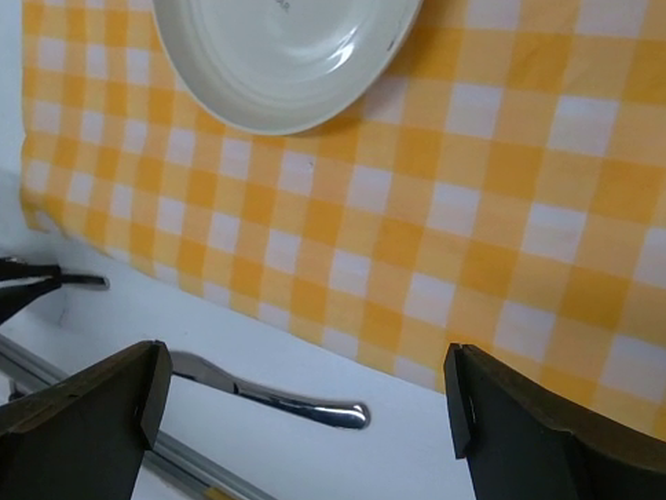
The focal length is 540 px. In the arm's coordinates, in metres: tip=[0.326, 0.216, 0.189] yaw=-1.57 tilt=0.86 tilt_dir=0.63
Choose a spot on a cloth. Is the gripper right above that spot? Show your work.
Cloth: at (531, 196)
Going straight down, the gripper lands at: (492, 270)
Error right in the image ≈ 0.016 m
Error up in the image ≈ 0.038 m
Image right, in the arm's axes = (cos(yaw), sin(yaw)) = (cos(-1.57), sin(-1.57)) = (0.001, -1.000)
Image up, in the arm's axes = (-sin(yaw), cos(yaw)) = (1.000, 0.001)
Move = error right × image right + error up × image up = 0.016 × (0.001, -1.000) + 0.038 × (1.000, 0.001) = (0.038, -0.016) m
Goal = tip + move = (0.326, 0.216) + (0.038, -0.016) = (0.364, 0.200) m
Length of the move = √(0.038² + (-0.016)²) = 0.041 m
Lined up (within 0.02 m)? 0.041 ≥ 0.02, so no
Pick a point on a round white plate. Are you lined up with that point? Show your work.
Round white plate: at (275, 42)
Going straight down, the gripper lands at: (492, 270)
Error right in the image ≈ -0.139 m
Error up in the image ≈ 0.126 m
Image right, in the arm's axes = (cos(yaw), sin(yaw)) = (cos(-1.57), sin(-1.57)) = (0.001, -1.000)
Image up, in the arm's axes = (-sin(yaw), cos(yaw)) = (1.000, 0.001)
Move = error right × image right + error up × image up = -0.139 × (0.001, -1.000) + 0.126 × (1.000, 0.001) = (0.126, 0.139) m
Goal = tip + move = (0.326, 0.216) + (0.126, 0.139) = (0.452, 0.355) m
Length of the move = √(0.126² + 0.139²) = 0.188 m
Lined up (within 0.02 m)? 0.188 ≥ 0.02, so no
